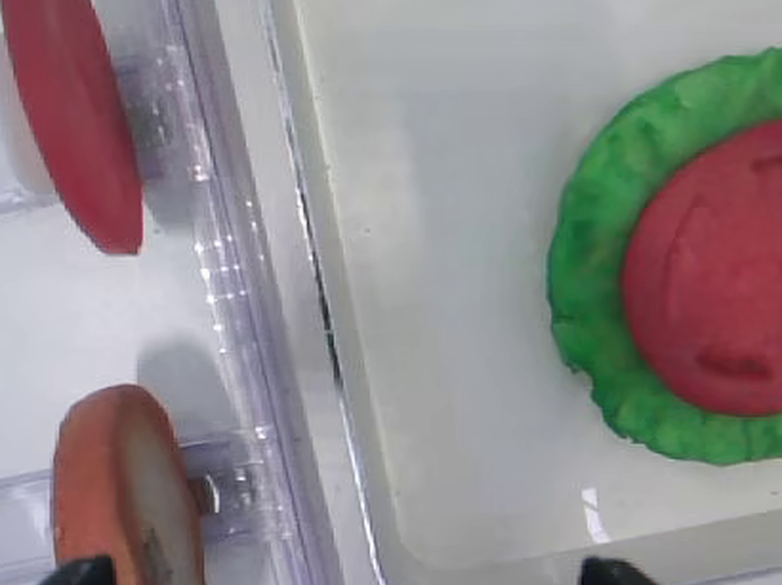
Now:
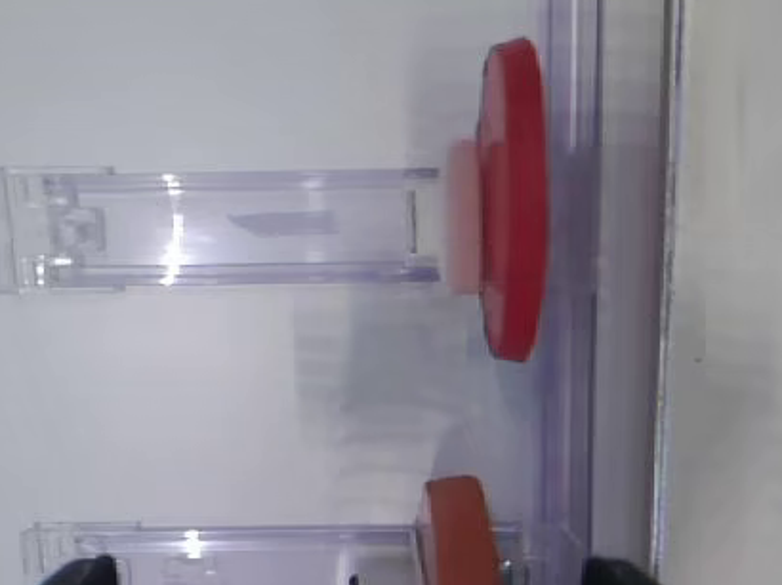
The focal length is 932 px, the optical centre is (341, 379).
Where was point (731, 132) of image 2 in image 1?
out of view
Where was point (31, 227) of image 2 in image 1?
out of view
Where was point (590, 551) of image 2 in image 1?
[308, 444]
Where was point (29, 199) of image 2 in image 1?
out of view
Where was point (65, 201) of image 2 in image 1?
out of view
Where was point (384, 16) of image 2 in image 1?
out of view
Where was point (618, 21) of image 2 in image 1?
out of view
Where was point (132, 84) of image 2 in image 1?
out of view
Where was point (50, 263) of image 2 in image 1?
out of view
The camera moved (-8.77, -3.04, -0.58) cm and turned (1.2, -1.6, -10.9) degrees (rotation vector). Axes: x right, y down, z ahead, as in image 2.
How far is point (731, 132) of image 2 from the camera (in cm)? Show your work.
In image 1: out of view, so can't triangulate
Depth by eye ≈ 28.2 cm
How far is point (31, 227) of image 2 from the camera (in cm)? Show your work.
In image 1: out of view, so can't triangulate
Depth by eye ≈ 29.3 cm
